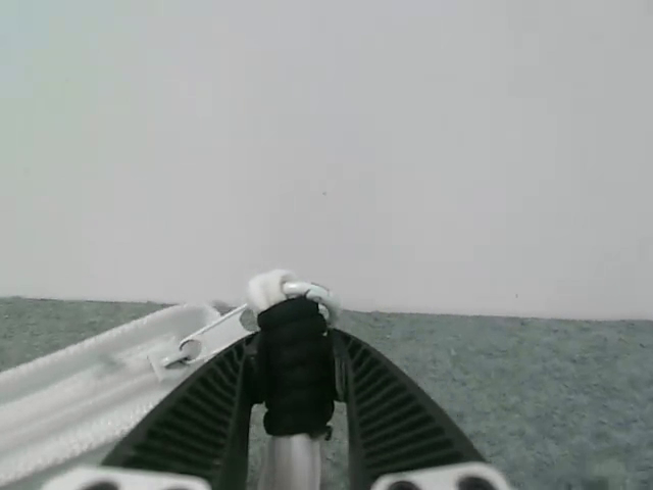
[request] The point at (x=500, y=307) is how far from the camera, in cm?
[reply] 48.3 centimetres
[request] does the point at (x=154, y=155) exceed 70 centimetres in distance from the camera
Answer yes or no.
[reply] no
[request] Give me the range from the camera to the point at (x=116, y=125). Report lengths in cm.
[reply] 39.7 centimetres
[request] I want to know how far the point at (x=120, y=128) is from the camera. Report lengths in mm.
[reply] 398 millimetres
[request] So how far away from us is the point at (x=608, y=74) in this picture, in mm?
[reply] 388 millimetres
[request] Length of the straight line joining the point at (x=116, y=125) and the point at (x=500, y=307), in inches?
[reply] 16.0 inches
